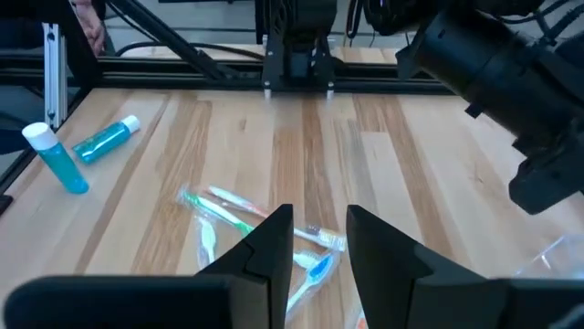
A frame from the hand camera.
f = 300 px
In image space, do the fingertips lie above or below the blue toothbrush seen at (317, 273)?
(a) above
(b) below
a
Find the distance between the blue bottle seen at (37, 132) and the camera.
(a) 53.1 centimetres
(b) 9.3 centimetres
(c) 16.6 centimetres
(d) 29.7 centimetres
d
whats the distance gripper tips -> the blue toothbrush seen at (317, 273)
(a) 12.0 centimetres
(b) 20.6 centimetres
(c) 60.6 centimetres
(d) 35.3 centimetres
b
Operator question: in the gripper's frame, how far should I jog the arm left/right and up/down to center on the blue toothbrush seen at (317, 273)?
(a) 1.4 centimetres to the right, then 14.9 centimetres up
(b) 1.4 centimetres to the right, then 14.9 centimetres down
b
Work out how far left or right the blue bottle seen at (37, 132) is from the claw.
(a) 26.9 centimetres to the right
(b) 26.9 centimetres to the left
b
